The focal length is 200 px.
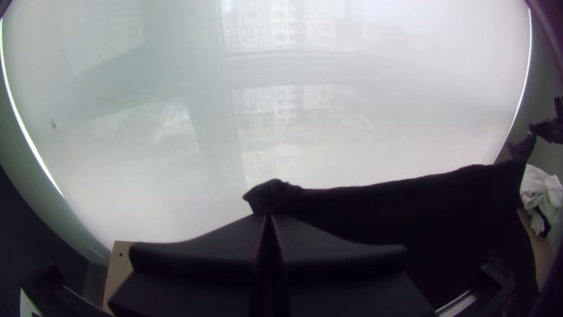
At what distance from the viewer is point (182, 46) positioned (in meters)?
0.230

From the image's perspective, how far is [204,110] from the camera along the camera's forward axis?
301mm

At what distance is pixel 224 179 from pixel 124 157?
0.215m

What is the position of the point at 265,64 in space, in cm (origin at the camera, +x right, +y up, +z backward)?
(-0.3, 14.2, -26.8)

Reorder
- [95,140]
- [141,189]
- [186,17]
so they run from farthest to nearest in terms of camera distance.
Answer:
[141,189], [95,140], [186,17]

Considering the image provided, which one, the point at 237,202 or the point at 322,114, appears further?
the point at 237,202

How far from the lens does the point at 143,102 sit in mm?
272

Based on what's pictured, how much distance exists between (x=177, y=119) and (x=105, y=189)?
0.974ft

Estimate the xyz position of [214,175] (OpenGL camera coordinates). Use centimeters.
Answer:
(-10.3, -2.5, -38.4)

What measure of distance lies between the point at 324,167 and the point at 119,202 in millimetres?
503

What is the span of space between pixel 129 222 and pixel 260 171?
0.412 meters

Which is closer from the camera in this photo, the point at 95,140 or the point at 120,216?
the point at 95,140

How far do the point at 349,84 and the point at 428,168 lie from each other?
38.2 cm

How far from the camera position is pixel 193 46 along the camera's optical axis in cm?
23.4

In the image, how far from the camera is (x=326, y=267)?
37mm

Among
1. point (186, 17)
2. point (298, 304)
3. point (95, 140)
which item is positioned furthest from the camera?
point (95, 140)

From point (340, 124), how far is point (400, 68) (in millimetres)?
168

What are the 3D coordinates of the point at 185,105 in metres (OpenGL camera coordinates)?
(-0.129, 0.089, -0.290)

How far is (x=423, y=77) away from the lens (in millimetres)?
296

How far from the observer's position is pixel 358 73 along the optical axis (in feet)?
0.948

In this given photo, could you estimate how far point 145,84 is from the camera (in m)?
0.254

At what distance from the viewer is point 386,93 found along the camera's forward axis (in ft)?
1.032

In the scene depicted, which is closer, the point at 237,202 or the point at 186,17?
the point at 186,17
